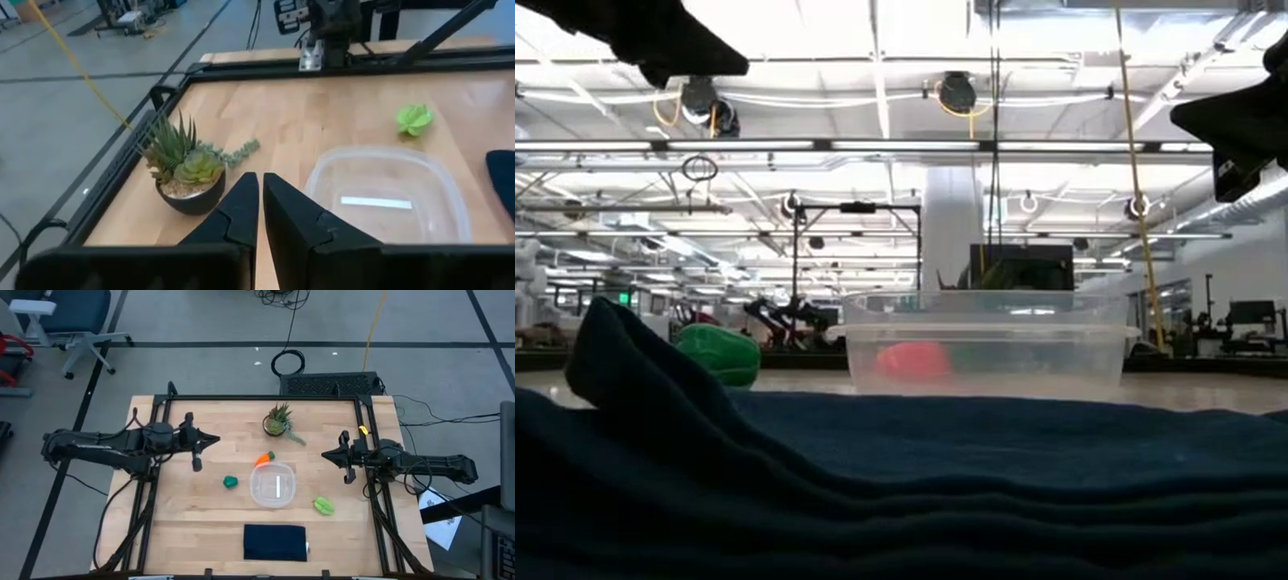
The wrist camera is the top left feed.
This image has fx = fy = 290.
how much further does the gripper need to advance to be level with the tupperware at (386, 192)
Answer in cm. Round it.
around 25 centimeters
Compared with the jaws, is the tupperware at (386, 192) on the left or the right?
right
